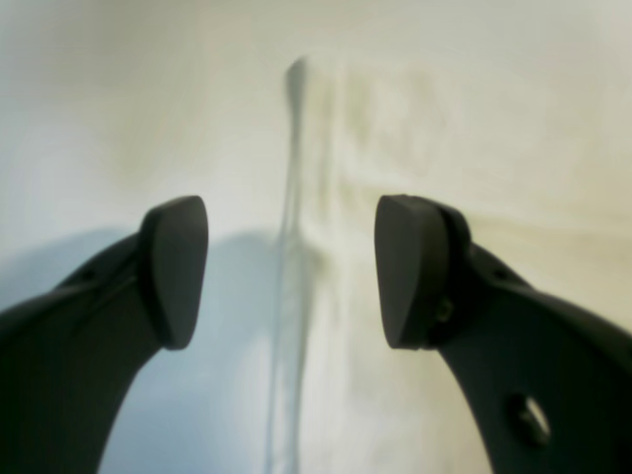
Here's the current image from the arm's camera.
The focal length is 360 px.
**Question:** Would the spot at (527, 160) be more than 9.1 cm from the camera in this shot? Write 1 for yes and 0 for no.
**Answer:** 1

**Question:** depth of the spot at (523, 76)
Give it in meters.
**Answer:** approx. 0.182 m

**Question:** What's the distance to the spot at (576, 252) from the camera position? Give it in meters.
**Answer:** approx. 0.174 m

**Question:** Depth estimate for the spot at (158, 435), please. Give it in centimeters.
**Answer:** approx. 13.9 cm

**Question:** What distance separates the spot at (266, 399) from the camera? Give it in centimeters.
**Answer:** approx. 14.6 cm

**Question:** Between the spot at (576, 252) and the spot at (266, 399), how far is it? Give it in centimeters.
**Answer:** approx. 15.8 cm

